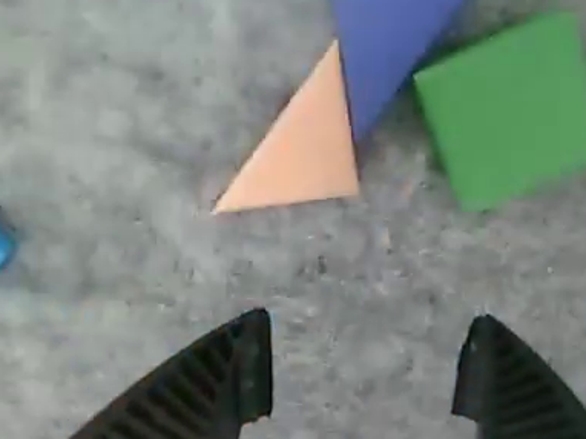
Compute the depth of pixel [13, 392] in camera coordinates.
Approximately 18.8 cm

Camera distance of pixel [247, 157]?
Approximately 16.6 cm

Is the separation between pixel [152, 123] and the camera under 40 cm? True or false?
True

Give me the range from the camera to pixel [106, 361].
Approximately 18.5 cm

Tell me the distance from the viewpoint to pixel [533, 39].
Approximately 14.9 cm

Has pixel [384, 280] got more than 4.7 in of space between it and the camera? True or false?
True

